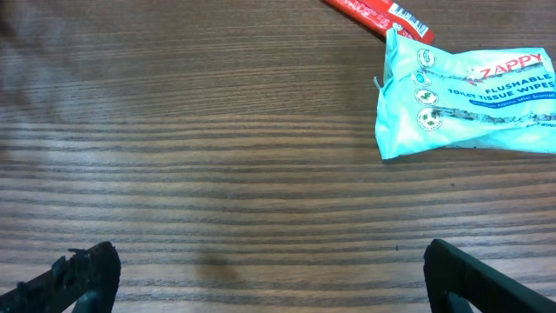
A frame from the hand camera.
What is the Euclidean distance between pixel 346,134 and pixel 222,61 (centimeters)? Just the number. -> 9.7
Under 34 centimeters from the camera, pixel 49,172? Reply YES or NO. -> YES.
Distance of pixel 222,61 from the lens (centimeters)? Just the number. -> 19.3
